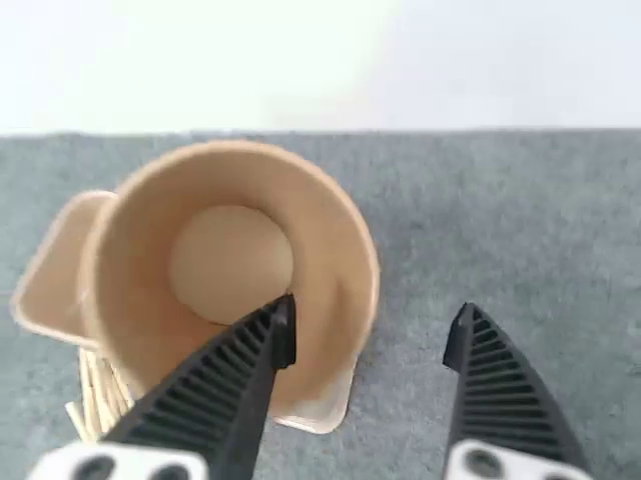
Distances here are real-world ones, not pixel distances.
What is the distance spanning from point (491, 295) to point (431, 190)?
10.6 centimetres

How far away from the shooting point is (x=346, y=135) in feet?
1.43

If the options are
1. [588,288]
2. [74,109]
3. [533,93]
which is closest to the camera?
[588,288]

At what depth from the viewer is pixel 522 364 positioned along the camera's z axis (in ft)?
0.33

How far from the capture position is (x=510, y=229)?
0.38 meters

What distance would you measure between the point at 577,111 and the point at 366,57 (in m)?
0.20

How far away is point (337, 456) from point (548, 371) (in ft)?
0.53

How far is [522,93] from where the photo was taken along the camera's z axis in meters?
0.40

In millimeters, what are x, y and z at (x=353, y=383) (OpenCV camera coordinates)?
(16, 105, 332)

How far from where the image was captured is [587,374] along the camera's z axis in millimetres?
321

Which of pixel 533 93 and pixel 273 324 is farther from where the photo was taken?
pixel 533 93

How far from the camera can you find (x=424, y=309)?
13.87 inches

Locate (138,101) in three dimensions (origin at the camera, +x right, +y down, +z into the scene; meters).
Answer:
(-0.186, -0.135, 0.437)

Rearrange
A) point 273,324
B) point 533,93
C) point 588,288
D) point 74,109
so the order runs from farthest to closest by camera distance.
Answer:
point 74,109 > point 533,93 > point 588,288 > point 273,324

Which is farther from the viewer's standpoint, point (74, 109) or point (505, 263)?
point (74, 109)

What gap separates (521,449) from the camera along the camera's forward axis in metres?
0.08

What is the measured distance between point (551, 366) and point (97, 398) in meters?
0.34

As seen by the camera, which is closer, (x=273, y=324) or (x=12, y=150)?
(x=273, y=324)

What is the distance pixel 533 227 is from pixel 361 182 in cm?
15.0

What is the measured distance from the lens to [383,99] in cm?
41.4

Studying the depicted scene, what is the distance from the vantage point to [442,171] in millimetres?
408

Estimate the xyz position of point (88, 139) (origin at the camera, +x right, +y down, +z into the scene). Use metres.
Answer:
(-0.255, -0.107, 0.477)

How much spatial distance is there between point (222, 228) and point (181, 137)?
1.010 feet
